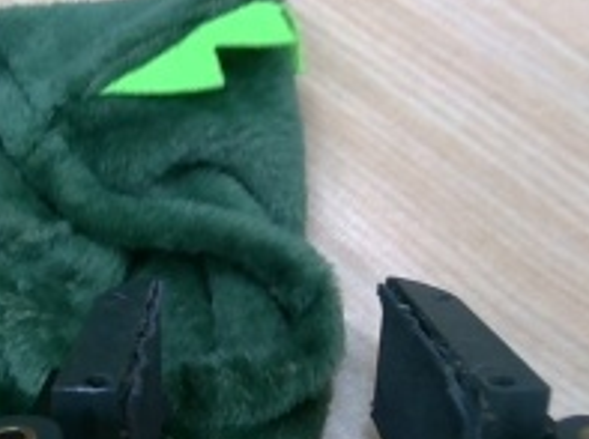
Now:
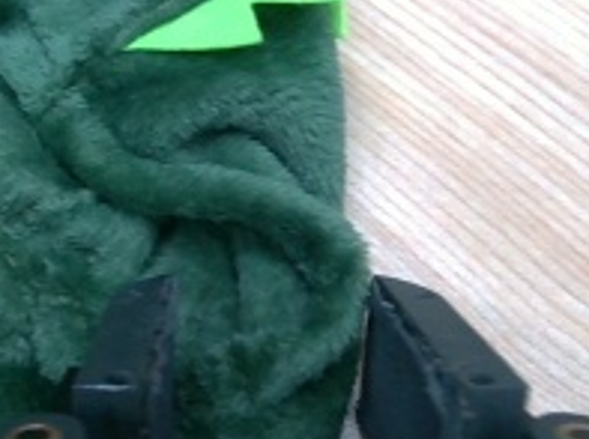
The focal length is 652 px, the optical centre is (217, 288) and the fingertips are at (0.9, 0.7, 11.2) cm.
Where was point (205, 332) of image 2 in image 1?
[179, 349]
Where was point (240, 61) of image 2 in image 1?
[207, 101]
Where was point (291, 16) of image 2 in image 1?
[252, 58]
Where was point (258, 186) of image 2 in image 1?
[229, 220]
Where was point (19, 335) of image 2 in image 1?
out of view
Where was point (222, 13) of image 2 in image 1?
[188, 57]
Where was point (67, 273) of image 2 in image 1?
[44, 296]
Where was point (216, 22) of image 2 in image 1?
[182, 66]
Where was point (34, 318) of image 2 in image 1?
[3, 333]
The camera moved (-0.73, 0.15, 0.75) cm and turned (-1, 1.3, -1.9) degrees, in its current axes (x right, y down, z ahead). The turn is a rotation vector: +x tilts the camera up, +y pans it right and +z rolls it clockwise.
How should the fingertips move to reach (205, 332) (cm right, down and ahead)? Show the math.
Same point in image 1: (179, 349)
Lens distortion: small
Corrected for the turn = (179, 349) rotated by (1, -1.3, 1.9) degrees = (162, 336)
Parallax in x = 162 - 205 = -43 px
Pixels from centre = 162 - 217 = -55 px
Depth = (focal length × move right - pixels from centre × move ahead) / parallax = (652 × (-0.73) - (-55) × 0.75) / (-43) = (-475.96 - (-41.25)) / (-43) = -434.71 / (-43) = 10.1 cm
Right of the camera = (x - centre x) × depth / focal length = (205 - 217) × 10.1 / 652 = -0.2 cm
Down from the camera = (y - centre y) × depth / focal length = (332 - 288) × 10.1 / 652 = 0.7 cm
Offset = (right, down, depth) - fingertips = (-0.2, 0.7, 10.1) - (0.9, 0.7, 11.2) = (-1.1, 0.0, -1.1) cm
If I closed now, would that point be between the fingertips? yes
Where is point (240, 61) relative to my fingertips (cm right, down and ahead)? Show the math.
Same point in image 1: (207, 101)
Lens distortion: small
Corrected for the turn = (207, 101) rotated by (1, -1.3, 1.9) degrees = (199, 88)
Parallax in x = 199 - 240 = -41 px
Pixels from centre = 199 - 217 = -18 px
Depth = (focal length × move right - pixels from centre × move ahead) / parallax = (652 × (-0.73) - (-18) × 0.75) / (-41) = (-475.96 - (-13.5)) / (-41) = -462.46 / (-41) = 11.3 cm
Right of the camera = (x - centre x) × depth / focal length = (240 - 217) × 11.3 / 652 = 0.4 cm
Down from the camera = (y - centre y) × depth / focal length = (61 - 288) × 11.3 / 652 = -3.9 cm
Offset = (right, down, depth) - fingertips = (0.4, -3.9, 11.3) - (0.9, 0.7, 11.2) = (-0.5, -4.6, 0.1) cm
If I closed now, would that point be between the fingertips? no
